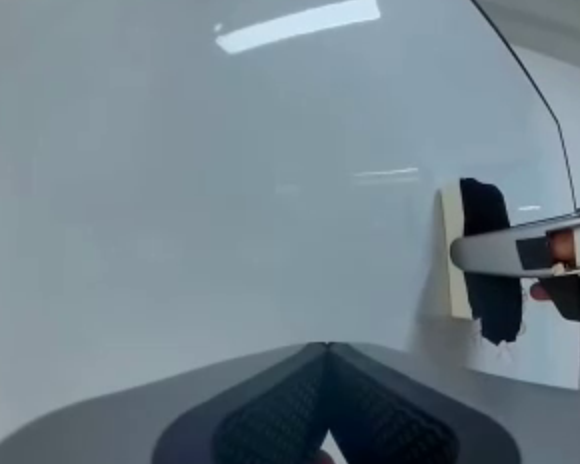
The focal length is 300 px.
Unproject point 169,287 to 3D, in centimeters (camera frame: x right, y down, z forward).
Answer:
(-4.9, 2.3, 12.2)

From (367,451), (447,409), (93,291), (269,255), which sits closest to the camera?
(447,409)

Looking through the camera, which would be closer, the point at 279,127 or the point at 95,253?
the point at 95,253

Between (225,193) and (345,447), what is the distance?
11.4 centimetres

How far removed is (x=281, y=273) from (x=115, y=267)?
0.073 meters

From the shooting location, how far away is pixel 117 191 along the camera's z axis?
11.3 centimetres

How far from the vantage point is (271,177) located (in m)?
0.151

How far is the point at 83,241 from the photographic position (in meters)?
0.106

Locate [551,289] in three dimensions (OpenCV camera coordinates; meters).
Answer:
(0.185, 0.047, 0.170)

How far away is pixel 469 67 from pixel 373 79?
0.241 metres

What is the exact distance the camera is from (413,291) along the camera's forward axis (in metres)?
0.202

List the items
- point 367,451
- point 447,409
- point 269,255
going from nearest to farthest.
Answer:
point 447,409 → point 367,451 → point 269,255

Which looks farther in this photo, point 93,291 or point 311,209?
point 311,209

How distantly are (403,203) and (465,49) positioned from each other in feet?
1.023

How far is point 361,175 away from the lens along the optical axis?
7.29 inches

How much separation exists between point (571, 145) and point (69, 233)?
1940mm

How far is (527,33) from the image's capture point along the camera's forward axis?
139.6cm

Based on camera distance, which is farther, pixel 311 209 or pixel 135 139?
pixel 311 209

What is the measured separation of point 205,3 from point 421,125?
19.1 centimetres

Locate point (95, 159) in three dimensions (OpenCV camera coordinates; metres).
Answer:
(-0.078, -0.027, 0.109)

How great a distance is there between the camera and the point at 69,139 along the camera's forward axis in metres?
0.104

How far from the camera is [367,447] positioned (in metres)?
0.086

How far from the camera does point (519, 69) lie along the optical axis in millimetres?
537
